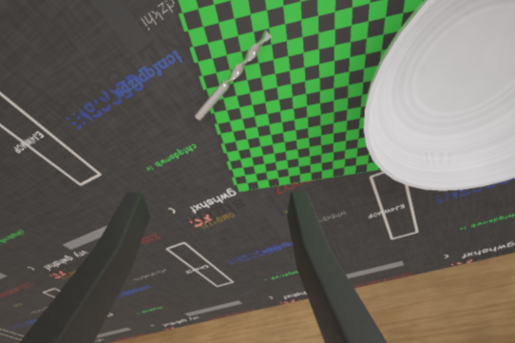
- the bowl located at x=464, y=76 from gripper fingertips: 21 centimeters.
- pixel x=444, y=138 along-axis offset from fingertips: 11 centimeters.
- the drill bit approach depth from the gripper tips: 11 centimeters.
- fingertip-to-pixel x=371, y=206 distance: 25 centimeters.
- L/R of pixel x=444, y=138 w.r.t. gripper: Right.
